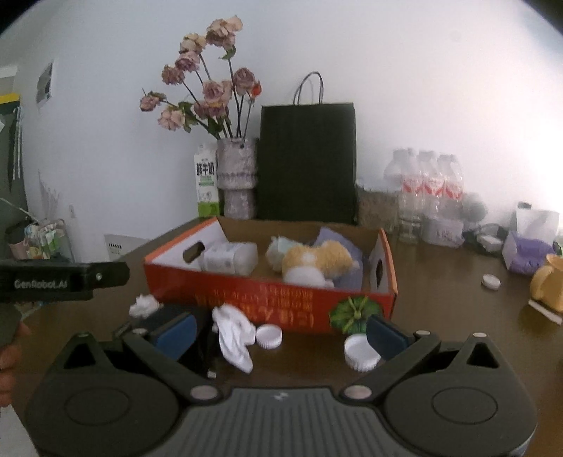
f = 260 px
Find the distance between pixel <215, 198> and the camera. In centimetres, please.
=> It's 78.2 cm away.
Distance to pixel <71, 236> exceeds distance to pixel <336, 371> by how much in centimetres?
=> It's 109.8 cm deeper.
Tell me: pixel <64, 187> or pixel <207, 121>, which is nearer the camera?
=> I'd say pixel <207, 121>.
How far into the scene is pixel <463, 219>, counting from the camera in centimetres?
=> Depth: 59.4 cm.
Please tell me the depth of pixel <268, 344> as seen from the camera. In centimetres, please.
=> That's 28.2 cm.
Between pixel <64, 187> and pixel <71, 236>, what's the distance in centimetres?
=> 33.9 cm or so.
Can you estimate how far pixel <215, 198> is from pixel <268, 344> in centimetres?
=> That's roughly 60.1 cm.
